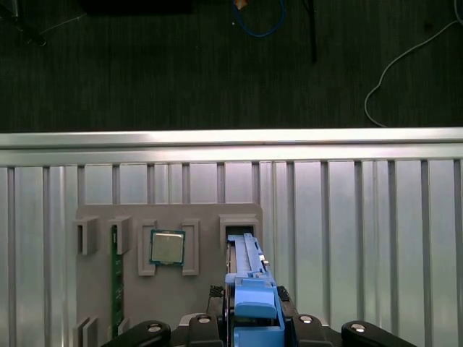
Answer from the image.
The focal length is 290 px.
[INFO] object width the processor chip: 1.4 inches
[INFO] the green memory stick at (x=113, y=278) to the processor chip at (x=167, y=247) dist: 2.4 inches
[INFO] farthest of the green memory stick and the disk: the green memory stick
